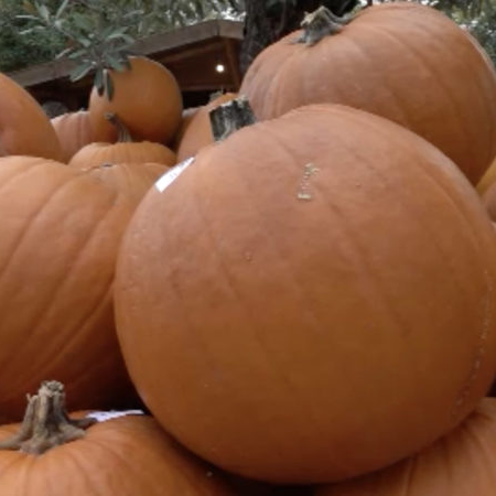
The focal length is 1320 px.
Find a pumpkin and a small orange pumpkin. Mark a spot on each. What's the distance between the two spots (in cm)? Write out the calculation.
Pumpkin: at (313, 299), depth: about 120.2 cm
Small orange pumpkin: at (121, 150), depth: about 244.4 cm
Difference in the image plane: about 43.4 cm
Depth difference = 244.4 - 120.2 = 124.2 cm
Distance = sqrt(difference in the image plane^2 + depth difference^2) = sqrt(43.4^2 + 124.2^2) = 131.6 cm
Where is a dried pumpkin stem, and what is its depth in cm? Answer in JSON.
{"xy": [45, 422], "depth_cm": 126.7}
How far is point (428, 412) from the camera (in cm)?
122.2
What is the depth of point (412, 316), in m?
1.206
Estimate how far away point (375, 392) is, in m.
1.204
